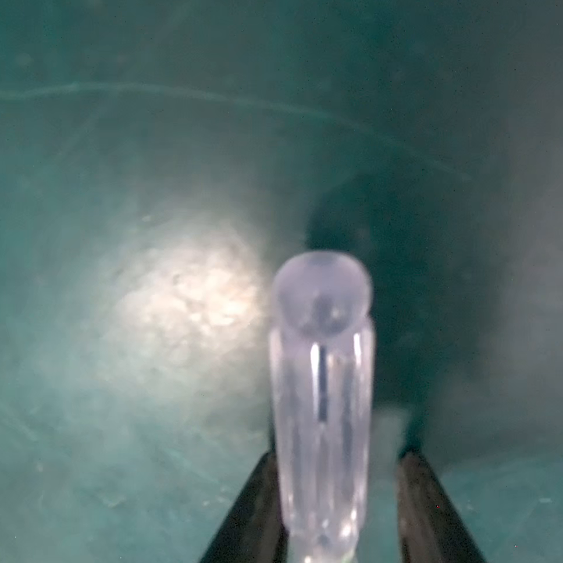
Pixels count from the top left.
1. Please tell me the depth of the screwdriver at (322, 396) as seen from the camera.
8.3 cm.
